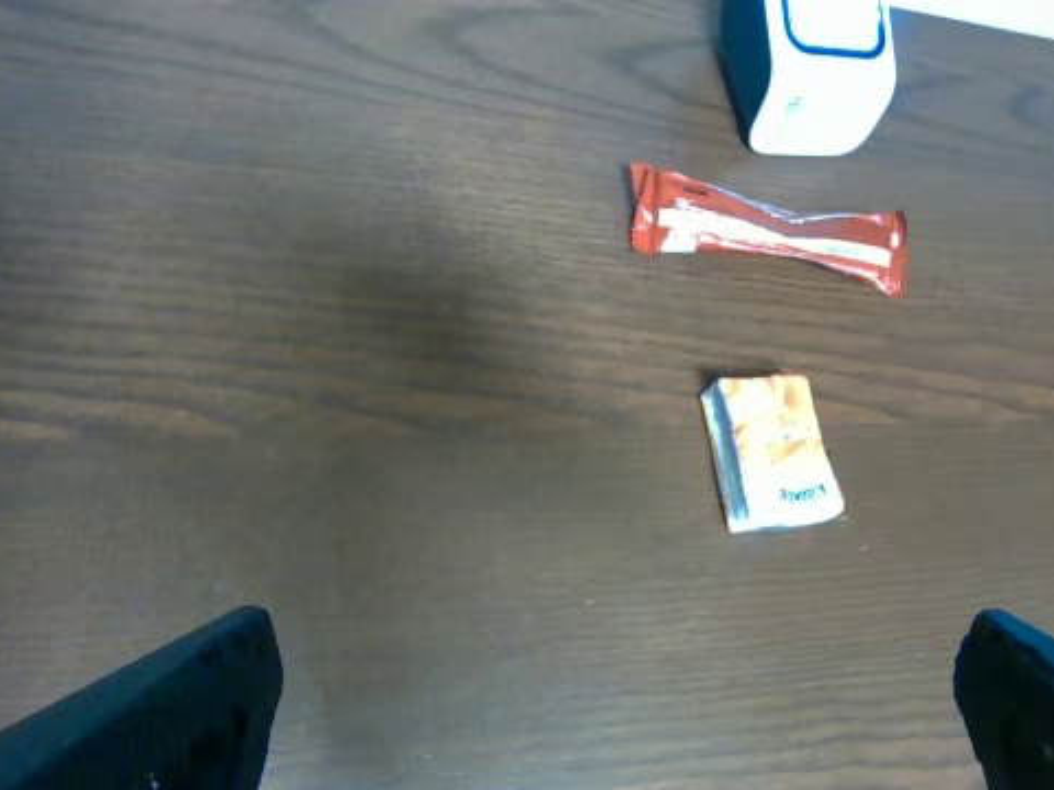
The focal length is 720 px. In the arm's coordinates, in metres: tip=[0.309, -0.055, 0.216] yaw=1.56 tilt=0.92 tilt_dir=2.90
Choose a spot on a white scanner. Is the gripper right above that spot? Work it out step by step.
White scanner: at (804, 47)
Where the gripper would land: (453, 697)
Error right in the image ≈ 0.152 m
Error up in the image ≈ 0.342 m
Image right, in the arm's axes = (cos(yaw), sin(yaw)) = (cos(1.56), sin(1.56)) = (0.011, 1.000)
Image up, in the arm's axes = (-sin(yaw), cos(yaw)) = (-1.000, 0.011)
Move = error right × image right + error up × image up = 0.152 × (0.011, 1.000) + 0.342 × (-1.000, 0.011) = (-0.340, 0.156) m
New position = tip + move = (0.309, -0.055) + (-0.340, 0.156) = (-0.031, 0.101) m
Distance to move = √((-0.340)² + 0.156²) = 0.374 m
Lined up (within 0.02 m)? 0.374 ≥ 0.02, so no
